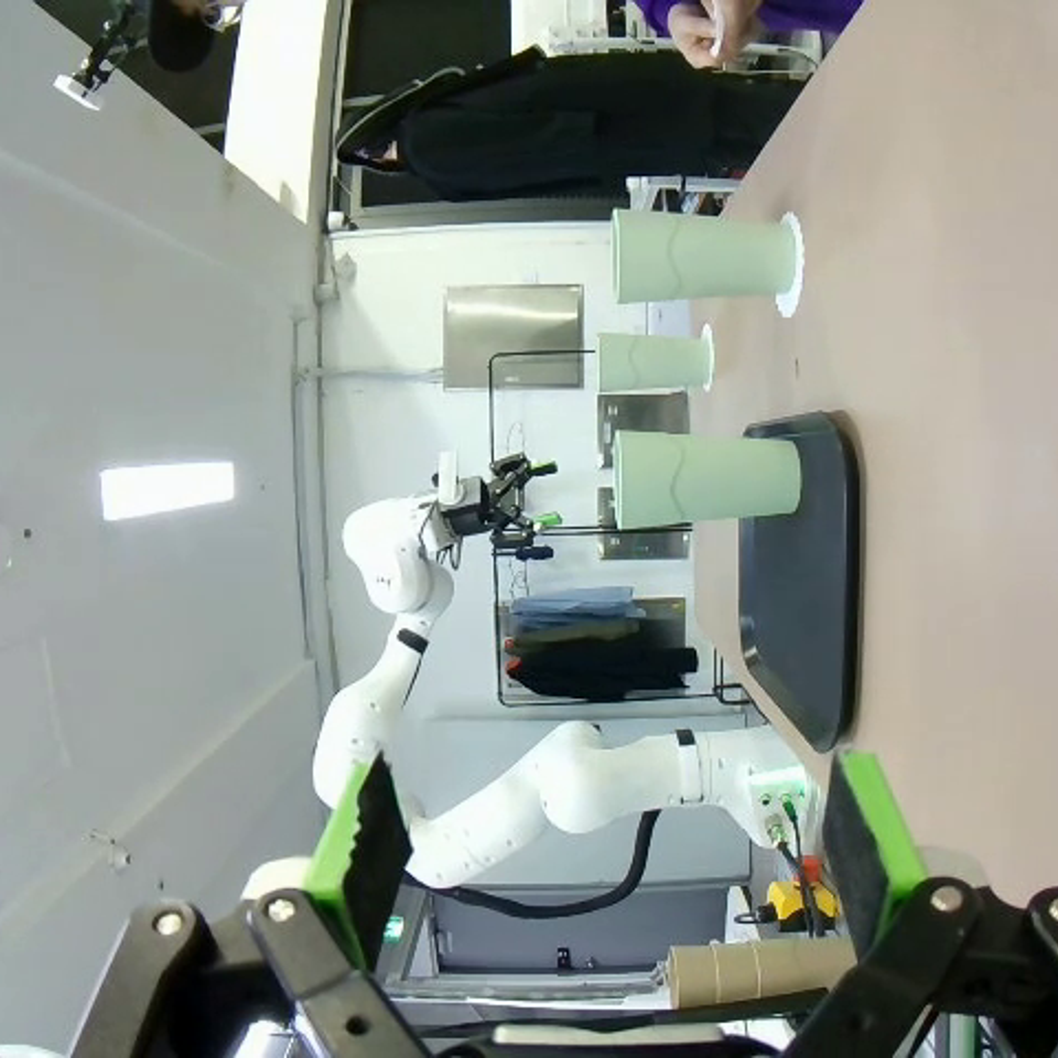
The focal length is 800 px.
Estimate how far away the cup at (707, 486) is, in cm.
67.3
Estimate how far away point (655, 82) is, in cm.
207.3
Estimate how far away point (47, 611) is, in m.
1.957
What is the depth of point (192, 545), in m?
2.960
